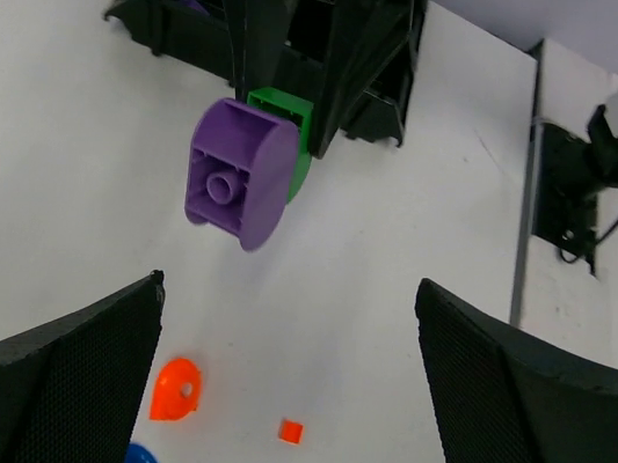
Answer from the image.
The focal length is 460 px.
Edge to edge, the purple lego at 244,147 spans five centimetres.
